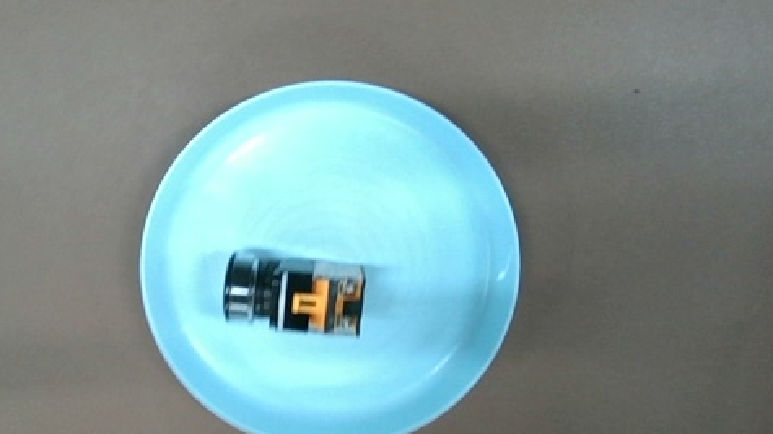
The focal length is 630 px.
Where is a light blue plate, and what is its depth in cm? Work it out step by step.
Position in the image: (340, 171)
Opposite edges: (140, 265), (518, 265)
Apparent span = 518 - 140 = 378 px
Physical span ≈ 18.5 cm
Distance from the camera = focal length * physical span / apparent span = 630 * 18.5 / 378 = 30.8 cm
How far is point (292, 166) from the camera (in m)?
0.308
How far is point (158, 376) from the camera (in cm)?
34.8
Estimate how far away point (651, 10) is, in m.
0.289
